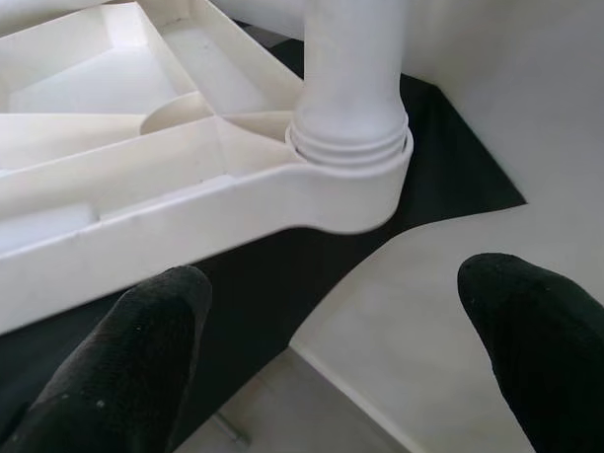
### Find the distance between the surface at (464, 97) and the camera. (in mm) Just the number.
332

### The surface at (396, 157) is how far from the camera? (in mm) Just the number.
201

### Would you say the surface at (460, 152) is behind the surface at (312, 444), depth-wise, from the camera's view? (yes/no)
no

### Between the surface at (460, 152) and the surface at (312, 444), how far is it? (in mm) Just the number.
766

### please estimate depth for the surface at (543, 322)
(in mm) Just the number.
72

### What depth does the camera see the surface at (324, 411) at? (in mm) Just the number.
911

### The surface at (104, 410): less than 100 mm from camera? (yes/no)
yes

